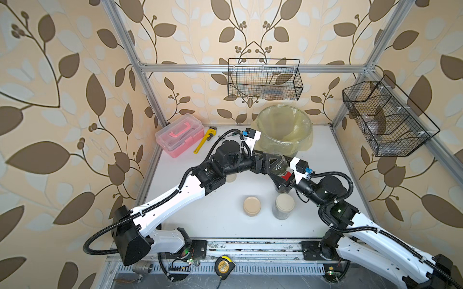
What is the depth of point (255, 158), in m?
0.570
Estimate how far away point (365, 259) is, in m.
0.559
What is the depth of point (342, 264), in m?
0.728
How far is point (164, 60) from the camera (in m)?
0.929
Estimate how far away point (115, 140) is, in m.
0.791
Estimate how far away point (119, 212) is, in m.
0.419
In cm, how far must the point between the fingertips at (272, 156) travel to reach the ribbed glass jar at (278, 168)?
5.9
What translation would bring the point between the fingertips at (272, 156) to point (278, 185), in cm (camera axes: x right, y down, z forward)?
1.8, 9.8, -3.1
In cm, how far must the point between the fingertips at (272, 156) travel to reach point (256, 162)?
10.9
